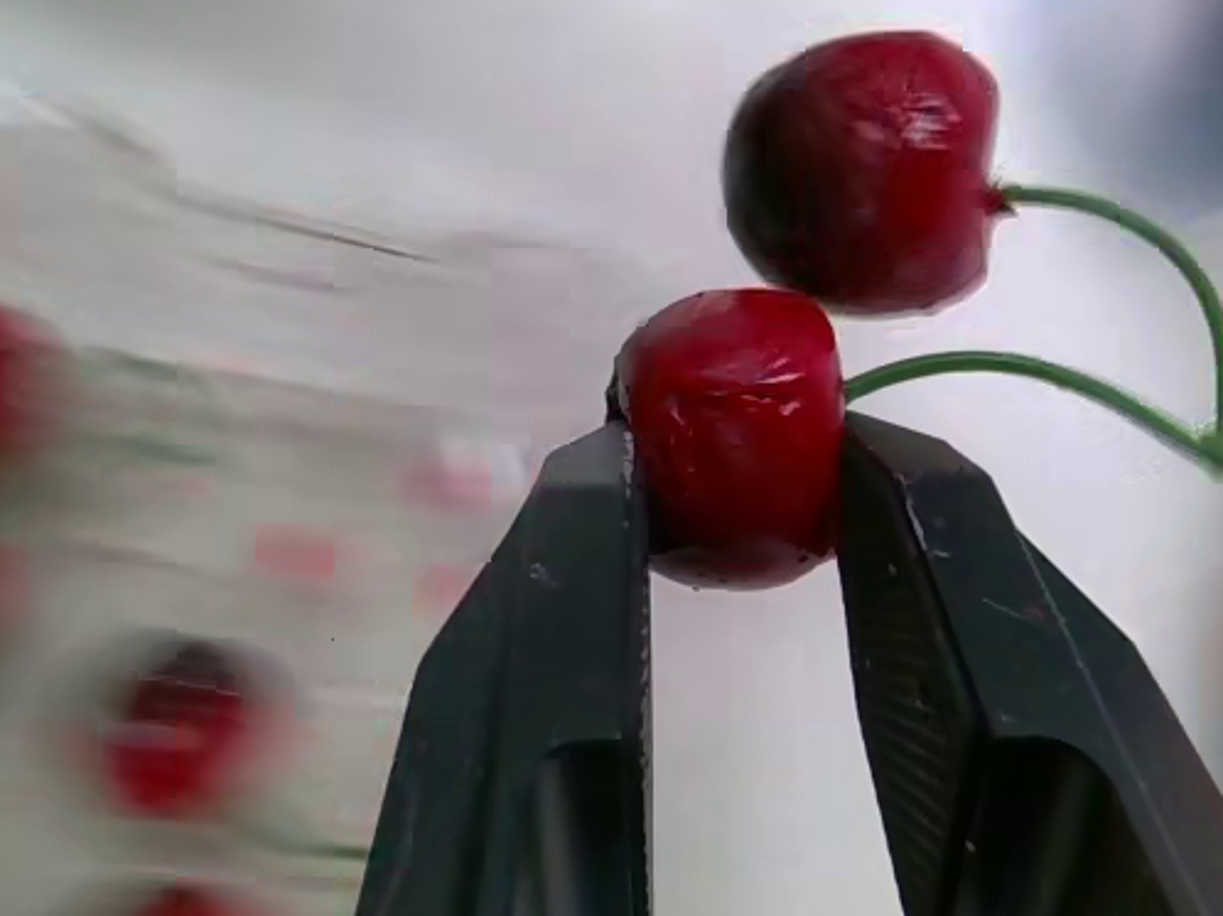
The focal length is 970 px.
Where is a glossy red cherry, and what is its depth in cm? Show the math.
Location: (863, 205)
Endpoints: (854, 37), (871, 314)
Apparent size = √((871 − 854)² + (314 − 37)²) = 278 px
Real size ≈ 2.7 cm
Depth = focal length × real size / apparent size = 970 × 2.7 / 278 = 9.4 cm
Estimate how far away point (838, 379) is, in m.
0.097
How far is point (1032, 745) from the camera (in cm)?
5.8
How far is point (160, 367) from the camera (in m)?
0.195
